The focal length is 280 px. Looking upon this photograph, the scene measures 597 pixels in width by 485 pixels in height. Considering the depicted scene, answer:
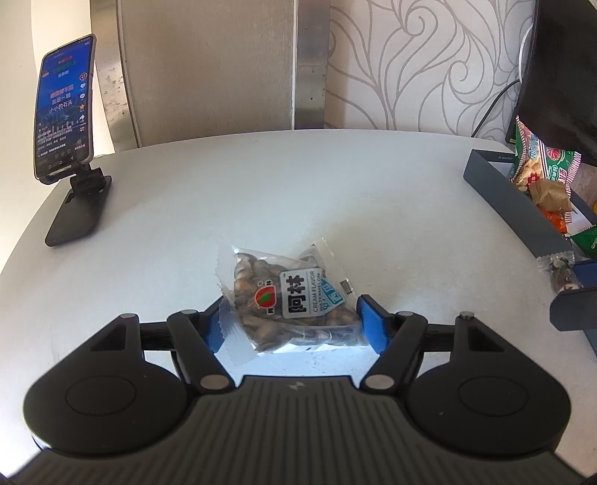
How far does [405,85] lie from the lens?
0.471m

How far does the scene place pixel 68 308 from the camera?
0.502ft

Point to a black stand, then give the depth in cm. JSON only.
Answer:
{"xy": [80, 214], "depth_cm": 22.3}

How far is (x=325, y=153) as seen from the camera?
0.332 meters

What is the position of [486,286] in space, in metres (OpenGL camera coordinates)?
(0.151, -0.041, -0.184)

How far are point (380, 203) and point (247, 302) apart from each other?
17.6 centimetres

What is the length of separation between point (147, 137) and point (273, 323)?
0.448 m

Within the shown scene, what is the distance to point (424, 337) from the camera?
3.41 inches

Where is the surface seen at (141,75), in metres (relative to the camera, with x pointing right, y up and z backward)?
(-0.256, 0.259, -0.348)

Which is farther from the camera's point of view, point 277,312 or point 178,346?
point 277,312

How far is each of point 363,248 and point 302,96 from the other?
1.022 ft

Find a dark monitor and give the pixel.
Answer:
(560,75)

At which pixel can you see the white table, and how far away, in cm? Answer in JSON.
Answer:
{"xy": [299, 194], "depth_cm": 26.3}

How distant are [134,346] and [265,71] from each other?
1.411 feet

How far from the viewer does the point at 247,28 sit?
0.333 meters

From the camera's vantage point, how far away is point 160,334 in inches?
3.49

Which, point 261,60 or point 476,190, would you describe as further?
point 261,60

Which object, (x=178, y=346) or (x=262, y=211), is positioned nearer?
(x=178, y=346)

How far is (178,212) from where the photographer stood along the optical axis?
0.239 m

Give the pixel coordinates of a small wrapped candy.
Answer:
(560, 274)

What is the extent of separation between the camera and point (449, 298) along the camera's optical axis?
176 mm
